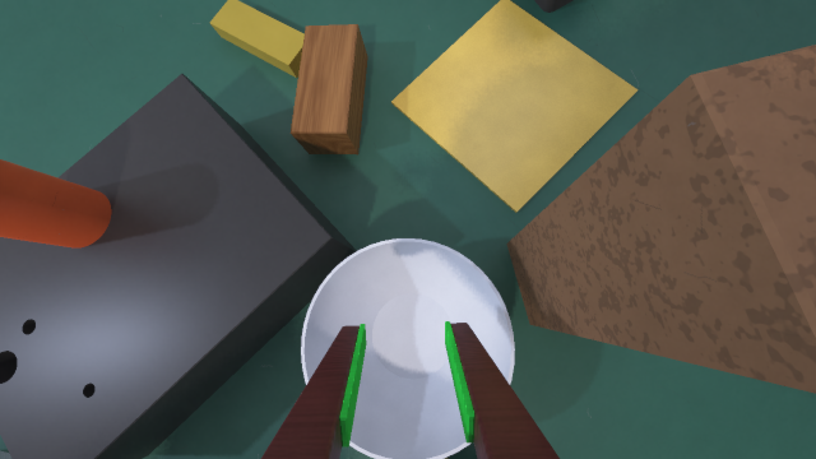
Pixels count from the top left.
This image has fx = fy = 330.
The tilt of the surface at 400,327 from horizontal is 0°.
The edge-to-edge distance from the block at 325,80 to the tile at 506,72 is 2 centimetres.
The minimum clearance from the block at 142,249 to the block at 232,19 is 5 centimetres.
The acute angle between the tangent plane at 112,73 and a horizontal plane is 0°.
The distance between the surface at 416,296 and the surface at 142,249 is 13 centimetres.
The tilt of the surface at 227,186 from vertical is 90°.
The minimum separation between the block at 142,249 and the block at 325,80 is 2 centimetres.
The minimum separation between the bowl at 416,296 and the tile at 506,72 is 5 centimetres.
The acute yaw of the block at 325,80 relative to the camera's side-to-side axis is 87°.
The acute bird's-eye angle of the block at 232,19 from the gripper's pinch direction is 34°.
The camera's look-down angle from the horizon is 76°.
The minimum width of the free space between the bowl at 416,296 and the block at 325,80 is 7 centimetres.
